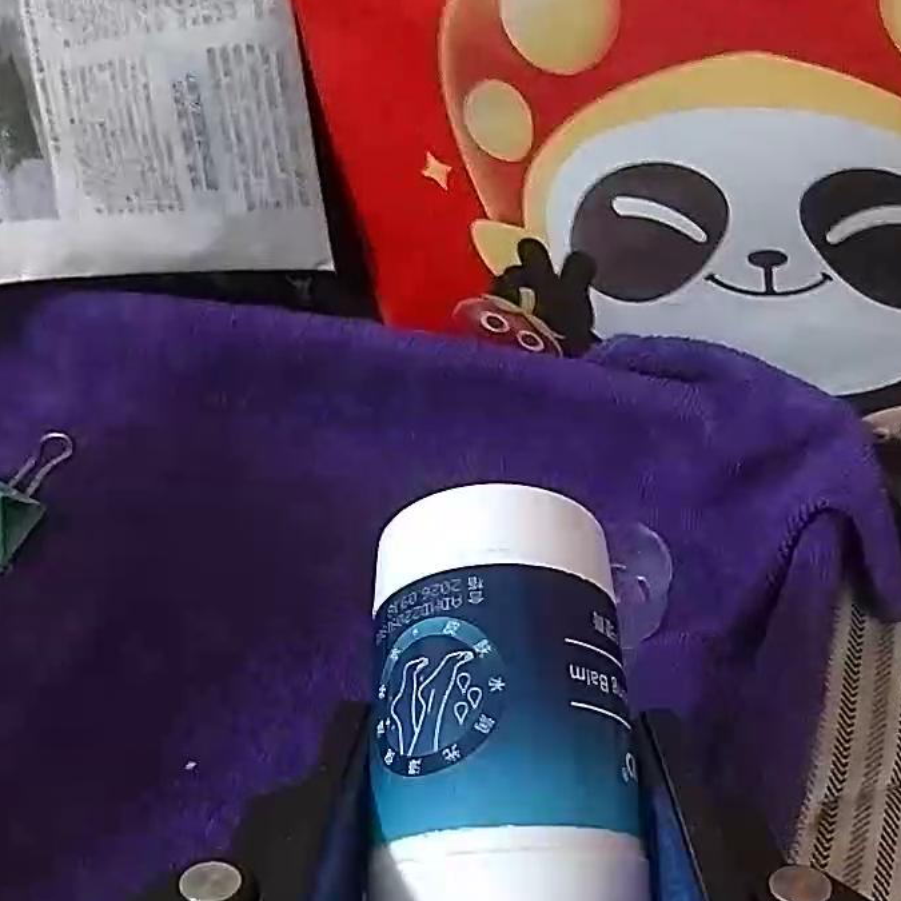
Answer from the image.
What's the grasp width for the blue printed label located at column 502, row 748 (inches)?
Roughly 1.2 inches.

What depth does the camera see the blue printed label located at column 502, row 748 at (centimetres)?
That's 8.9 centimetres.

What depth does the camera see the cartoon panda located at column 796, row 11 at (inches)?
It's roughly 5.0 inches from the lens.

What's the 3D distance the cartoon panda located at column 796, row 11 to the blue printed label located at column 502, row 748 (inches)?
The distance is about 5.5 inches.

